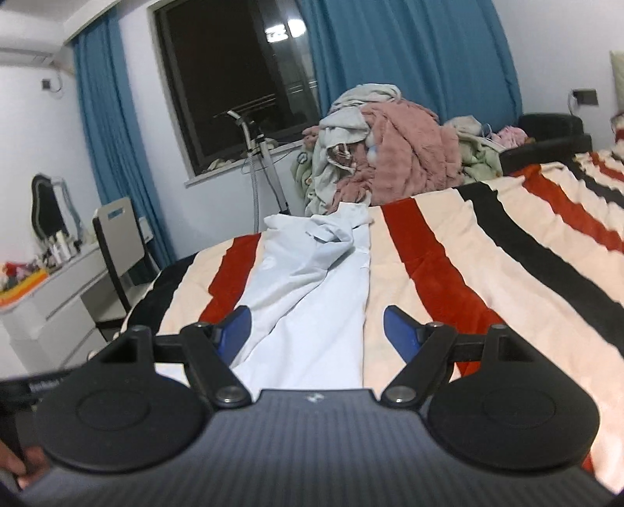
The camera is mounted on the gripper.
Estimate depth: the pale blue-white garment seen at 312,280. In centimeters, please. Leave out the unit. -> 50.7
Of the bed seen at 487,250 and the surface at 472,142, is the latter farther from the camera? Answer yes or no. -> yes
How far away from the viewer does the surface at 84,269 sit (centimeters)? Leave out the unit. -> 109.5
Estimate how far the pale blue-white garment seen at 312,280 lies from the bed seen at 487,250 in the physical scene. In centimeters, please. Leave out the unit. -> 32.8
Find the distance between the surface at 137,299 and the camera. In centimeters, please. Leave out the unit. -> 132.6
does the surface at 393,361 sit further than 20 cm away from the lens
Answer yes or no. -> yes
